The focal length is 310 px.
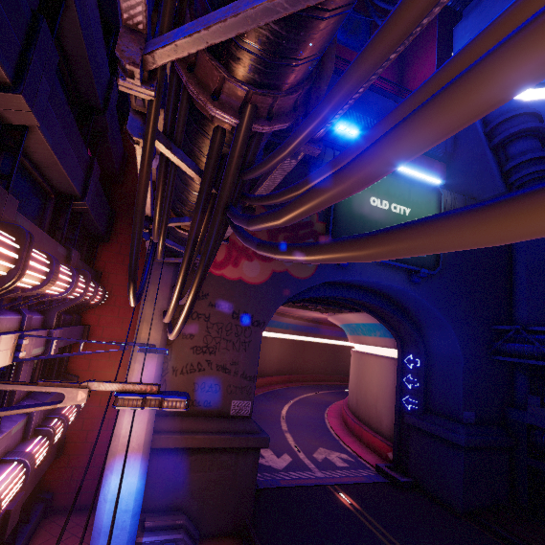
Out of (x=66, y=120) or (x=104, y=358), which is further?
(x=104, y=358)

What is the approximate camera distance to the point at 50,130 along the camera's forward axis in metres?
6.47

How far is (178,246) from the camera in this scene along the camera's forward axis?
9.21 metres

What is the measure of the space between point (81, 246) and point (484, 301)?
23.5 m

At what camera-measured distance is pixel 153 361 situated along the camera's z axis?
1096 cm

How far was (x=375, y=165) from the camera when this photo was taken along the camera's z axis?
1.11 metres

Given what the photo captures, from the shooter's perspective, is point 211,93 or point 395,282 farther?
point 395,282

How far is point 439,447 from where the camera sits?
61.7 feet

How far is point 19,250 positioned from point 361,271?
15219mm

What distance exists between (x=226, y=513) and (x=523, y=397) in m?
19.3

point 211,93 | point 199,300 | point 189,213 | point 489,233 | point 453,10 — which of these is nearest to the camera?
point 489,233

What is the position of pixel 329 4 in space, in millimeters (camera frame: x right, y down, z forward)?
(436, -2049, 2389)

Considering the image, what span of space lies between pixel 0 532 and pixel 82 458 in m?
5.57

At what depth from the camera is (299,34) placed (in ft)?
8.58

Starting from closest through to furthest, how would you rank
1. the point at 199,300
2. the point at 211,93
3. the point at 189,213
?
the point at 211,93 → the point at 189,213 → the point at 199,300

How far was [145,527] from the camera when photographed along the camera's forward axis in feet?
33.8

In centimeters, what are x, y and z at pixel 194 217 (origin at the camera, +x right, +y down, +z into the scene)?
(-119, -83, 467)

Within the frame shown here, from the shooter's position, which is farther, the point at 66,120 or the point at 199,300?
the point at 199,300

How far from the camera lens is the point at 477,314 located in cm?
1994

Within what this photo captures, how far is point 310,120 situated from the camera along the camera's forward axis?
2.15 meters

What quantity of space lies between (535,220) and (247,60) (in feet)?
9.76

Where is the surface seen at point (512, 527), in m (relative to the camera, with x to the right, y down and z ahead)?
(12.06, 12.81, 15.40)

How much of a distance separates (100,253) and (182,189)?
408 inches
